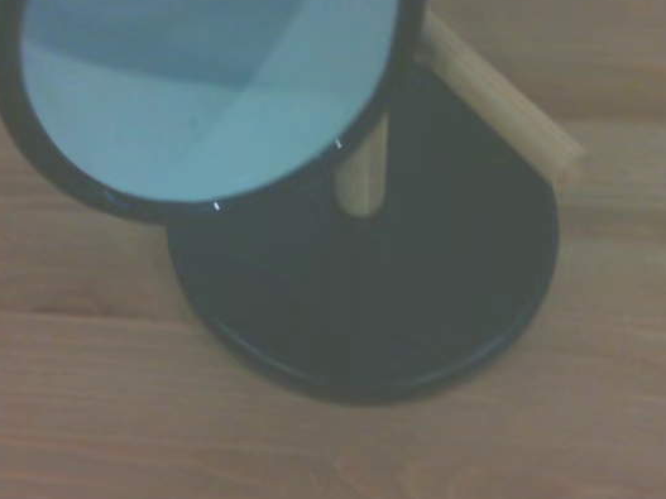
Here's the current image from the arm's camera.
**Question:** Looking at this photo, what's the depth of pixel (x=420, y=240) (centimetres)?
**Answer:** approx. 30.8 cm

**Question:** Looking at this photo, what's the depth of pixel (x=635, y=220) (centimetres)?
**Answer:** approx. 32.6 cm

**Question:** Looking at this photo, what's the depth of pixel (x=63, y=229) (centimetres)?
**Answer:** approx. 32.4 cm

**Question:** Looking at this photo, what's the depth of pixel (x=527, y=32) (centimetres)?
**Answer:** approx. 37.7 cm

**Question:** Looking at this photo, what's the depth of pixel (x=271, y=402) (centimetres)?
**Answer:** approx. 28.8 cm

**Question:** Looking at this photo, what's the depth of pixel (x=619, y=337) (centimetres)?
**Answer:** approx. 30.1 cm

